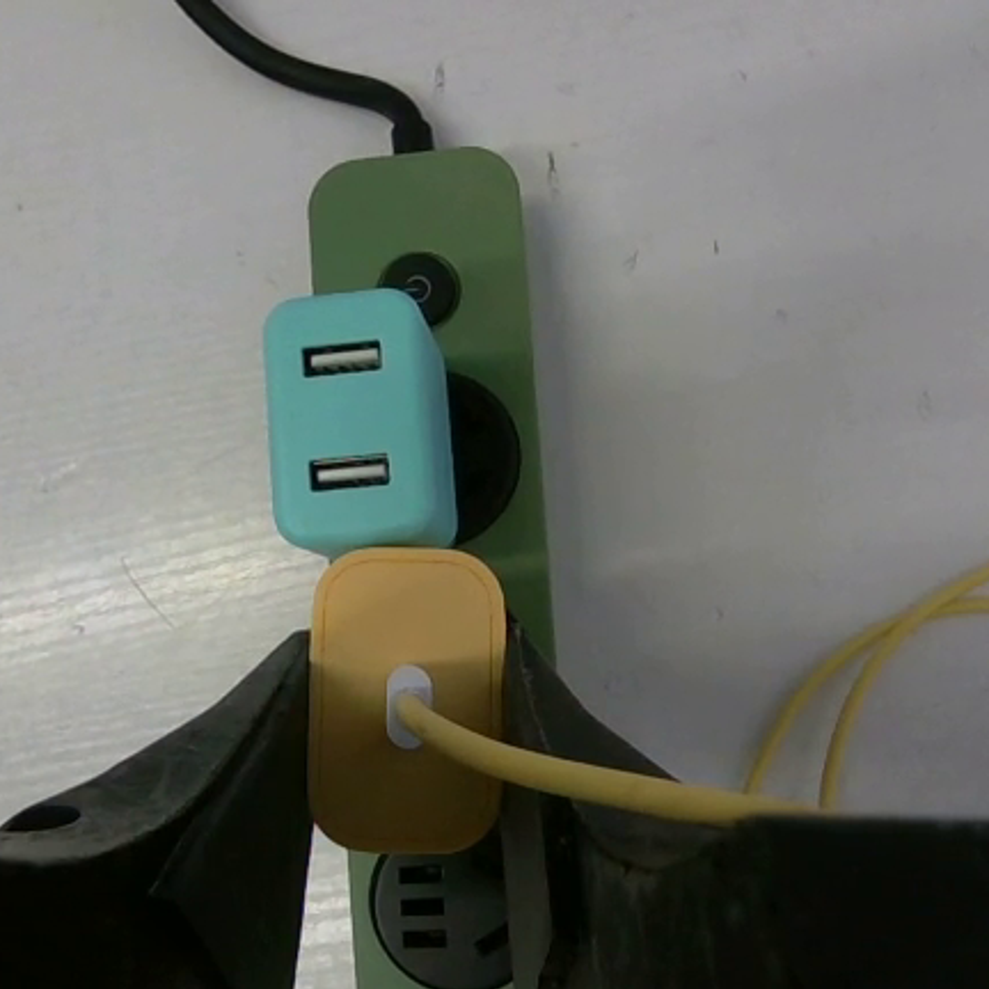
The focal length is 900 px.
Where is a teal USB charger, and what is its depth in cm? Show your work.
Position in the image: (355, 360)
Opposite edges: (272, 429), (448, 416)
Apparent span = sqrt((448 - 272)^2 + (429 - 416)^2) = 176 px
True span: about 2.8 cm
Distance = focal length * true span / apparent span = 900 * 2.8 / 176 = 14.3 cm
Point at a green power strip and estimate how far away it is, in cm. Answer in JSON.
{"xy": [426, 204], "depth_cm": 18.7}
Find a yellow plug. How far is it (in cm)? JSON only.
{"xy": [394, 607], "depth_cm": 13.0}
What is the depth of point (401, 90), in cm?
22.2
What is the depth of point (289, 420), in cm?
14.0
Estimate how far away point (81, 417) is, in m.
0.224
